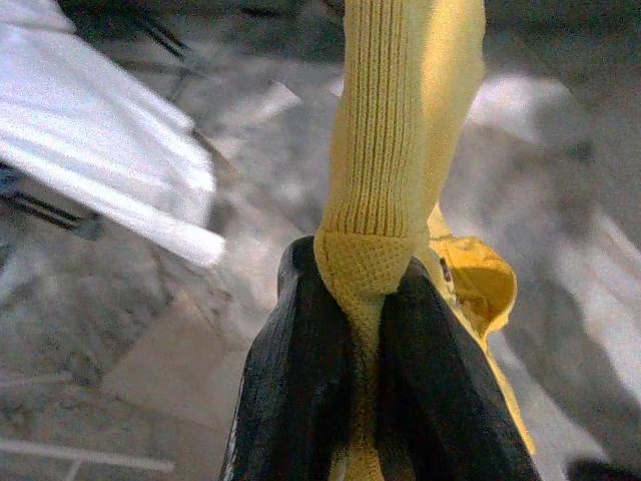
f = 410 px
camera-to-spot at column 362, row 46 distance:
63 millimetres
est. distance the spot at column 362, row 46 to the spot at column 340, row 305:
41 millimetres
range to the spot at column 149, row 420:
919 millimetres
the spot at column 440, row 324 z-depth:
61 millimetres
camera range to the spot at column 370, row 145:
63 millimetres
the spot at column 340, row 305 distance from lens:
65 millimetres
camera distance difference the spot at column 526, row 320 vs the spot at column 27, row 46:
123 millimetres
